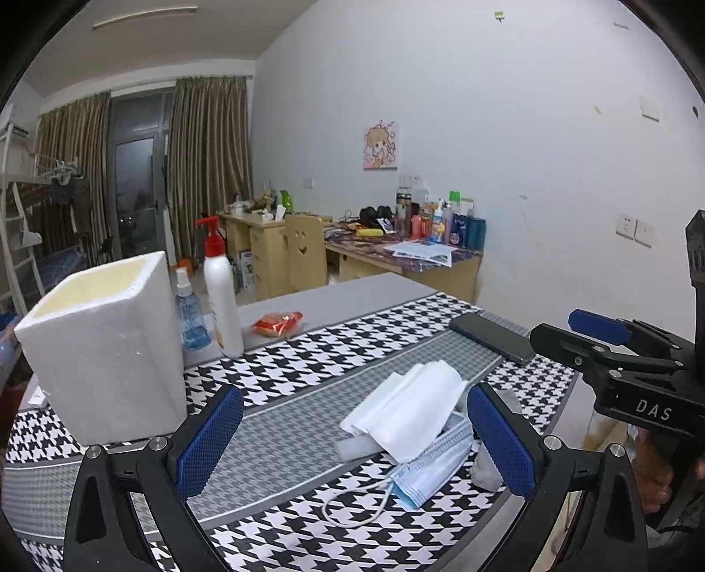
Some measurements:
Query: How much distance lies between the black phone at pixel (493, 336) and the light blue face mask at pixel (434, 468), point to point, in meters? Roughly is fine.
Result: 0.28 m.
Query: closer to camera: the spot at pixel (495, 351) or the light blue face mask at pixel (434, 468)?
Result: The light blue face mask at pixel (434, 468).
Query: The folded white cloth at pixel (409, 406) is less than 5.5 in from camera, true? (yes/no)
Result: No.
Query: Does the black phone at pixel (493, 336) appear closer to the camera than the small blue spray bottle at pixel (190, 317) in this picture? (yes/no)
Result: No.
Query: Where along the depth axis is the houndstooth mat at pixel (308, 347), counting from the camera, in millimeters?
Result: 401 mm.
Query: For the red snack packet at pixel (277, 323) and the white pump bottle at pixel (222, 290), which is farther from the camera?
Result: The red snack packet.
